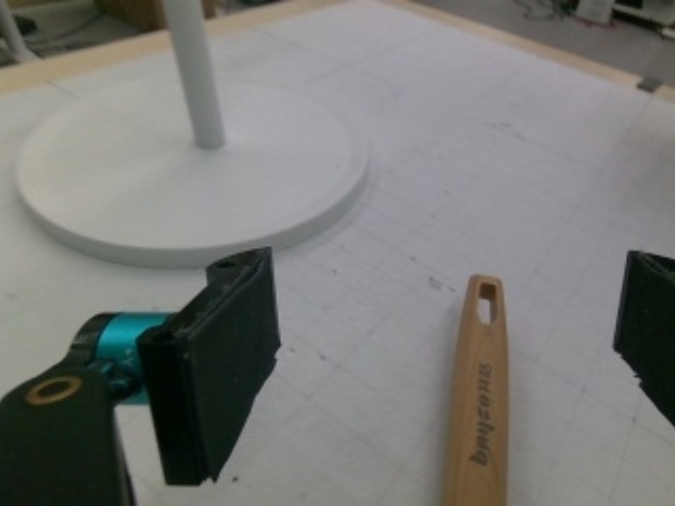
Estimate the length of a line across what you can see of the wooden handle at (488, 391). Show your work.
True span ~ 2.0 cm
Endpoints: (454, 390), (507, 393)
Span in the image = sqrt((507 - 454)**2 + (393 - 390)**2) = 53 px
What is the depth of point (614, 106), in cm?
44.4
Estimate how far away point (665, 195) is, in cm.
33.6
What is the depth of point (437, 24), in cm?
56.1
